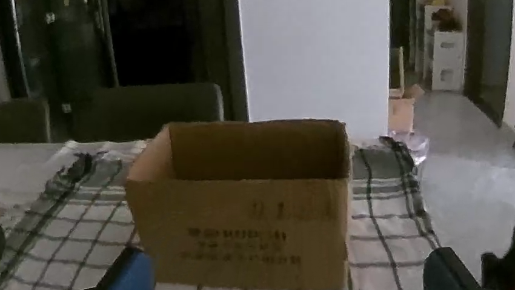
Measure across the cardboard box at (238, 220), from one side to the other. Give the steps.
Real span ≈ 20.6 cm
Opposite edges: (238, 122), (238, 287)
Apparent span = 287 − 122 = 165 px
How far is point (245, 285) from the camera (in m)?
0.411
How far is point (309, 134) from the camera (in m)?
0.475
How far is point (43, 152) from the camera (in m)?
0.832
